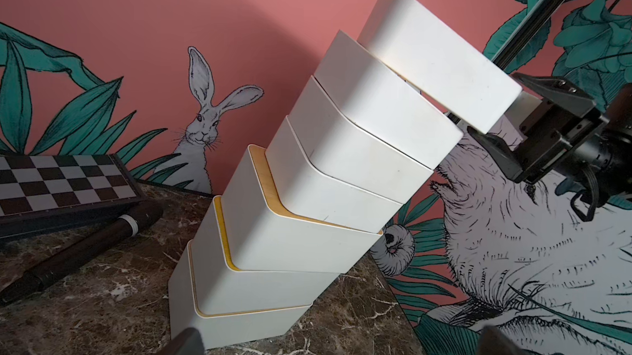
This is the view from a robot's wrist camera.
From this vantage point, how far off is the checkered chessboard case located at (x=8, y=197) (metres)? 0.388 metres
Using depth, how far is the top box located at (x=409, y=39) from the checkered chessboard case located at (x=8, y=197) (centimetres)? 55.6 centimetres
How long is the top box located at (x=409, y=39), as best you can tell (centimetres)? 18.1 centimetres
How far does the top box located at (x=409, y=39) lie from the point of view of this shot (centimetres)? 26.2 centimetres
